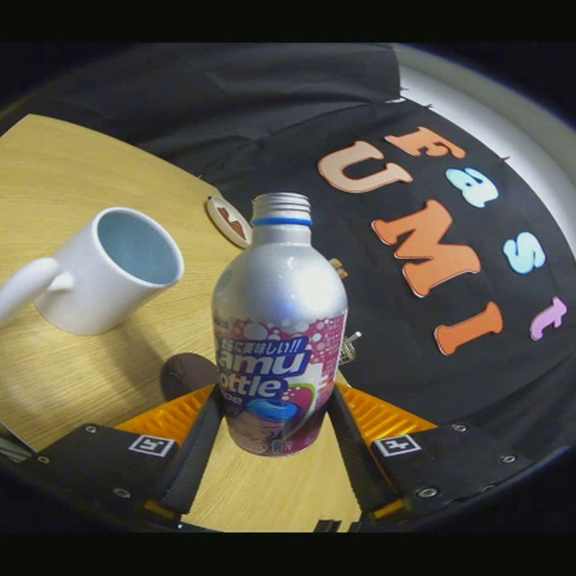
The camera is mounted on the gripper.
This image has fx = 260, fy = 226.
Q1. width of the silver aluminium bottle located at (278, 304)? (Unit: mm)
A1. Just about 60 mm.

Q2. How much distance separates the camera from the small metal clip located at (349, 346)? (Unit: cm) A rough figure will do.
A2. Maybe 65 cm.

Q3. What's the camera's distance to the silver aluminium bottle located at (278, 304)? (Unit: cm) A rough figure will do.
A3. I'd say 10 cm.

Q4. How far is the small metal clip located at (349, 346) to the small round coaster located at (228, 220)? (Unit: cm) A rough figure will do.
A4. 49 cm

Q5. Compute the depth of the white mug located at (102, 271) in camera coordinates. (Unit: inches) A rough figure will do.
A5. 5 in, roughly.

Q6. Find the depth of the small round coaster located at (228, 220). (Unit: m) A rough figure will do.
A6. It's roughly 0.65 m from the lens.

